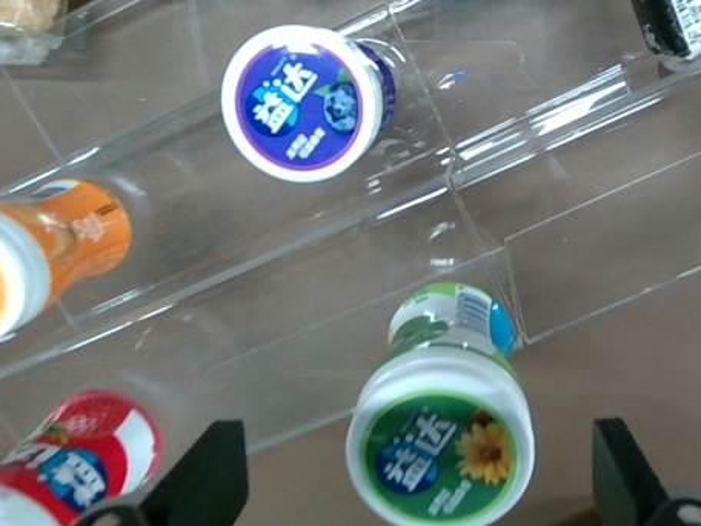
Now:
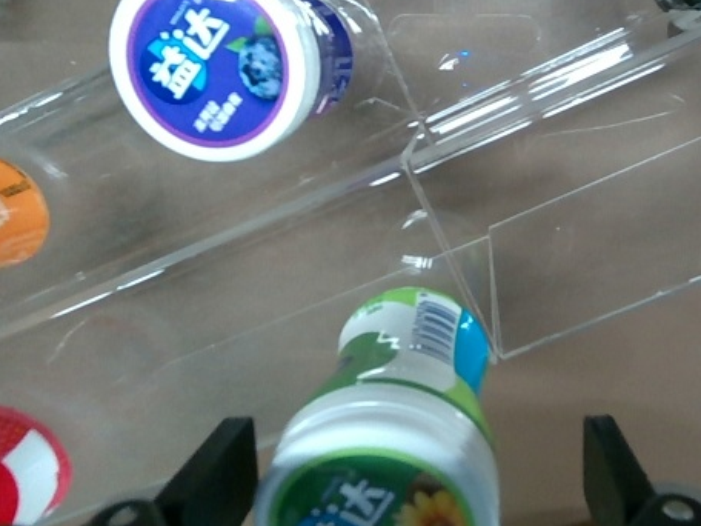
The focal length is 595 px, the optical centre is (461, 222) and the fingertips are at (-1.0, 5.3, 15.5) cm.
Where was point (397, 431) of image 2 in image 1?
[458, 377]
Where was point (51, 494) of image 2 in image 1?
[148, 462]
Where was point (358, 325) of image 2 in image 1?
[409, 312]
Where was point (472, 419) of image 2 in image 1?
[512, 375]
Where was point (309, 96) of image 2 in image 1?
[376, 129]
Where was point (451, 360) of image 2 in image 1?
[488, 336]
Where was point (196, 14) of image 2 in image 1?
[291, 67]
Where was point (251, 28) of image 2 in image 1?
[334, 77]
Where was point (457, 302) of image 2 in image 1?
[487, 294]
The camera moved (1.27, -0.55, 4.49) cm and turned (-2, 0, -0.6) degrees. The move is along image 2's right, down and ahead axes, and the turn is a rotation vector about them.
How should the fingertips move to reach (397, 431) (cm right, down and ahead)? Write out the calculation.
In image 1: (458, 377)
Lens distortion: small
Without the rotation = (458, 377) rotated by (2, 0, 0.6) degrees = (457, 355)
Parallax in y = 355 - 431 = -76 px
Pixels from centre = 355 - 222 = 133 px
Depth = (focal length × move down - pixels from centre × move ahead) / parallax = (595 × (-0.55) - 133 × 4.49) / (-76) = (-327.25 - 597.17) / (-76) = -924.42 / (-76) = 12.2 cm
Right of the camera = (x - centre x) × depth / focal length = (397 - 461) × 12.2 / 595 = -1.3 cm
Down from the camera = (y - centre y) × depth / focal length = (431 - 222) × 12.2 / 595 = 4.3 cm
Offset = (right, down, depth) - fingertips = (-1.3, 4.3, 12.2) - (-1.0, 5.3, 15.5) = (-0.3, -1.0, -3.3) cm
Between the fingers? maybe
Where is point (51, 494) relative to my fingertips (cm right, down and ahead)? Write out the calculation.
In image 1: (148, 462)
Lens distortion: small
Without the rotation = (148, 462) rotated by (2, 0, 0.6) degrees = (150, 435)
Parallax in x = 150 - 51 = 99 px
Pixels from centre = 150 - 461 = -311 px
Depth = (focal length × move right - pixels from centre × move ahead) / parallax = (595 × 1.27 - (-311) × 4.49) / 99 = (755.65 - (-1396.39)) / 99 = 2152.04 / 99 = 21.7 cm
Right of the camera ≈ -15.1 cm
Down from the camera ≈ 10.1 cm
Offset = (right, down, depth) - fingertips = (-15.1, 10.1, 21.7) - (-1.0, 5.3, 15.5) = (-14.1, 4.8, 6.2) cm
Between the fingers? no
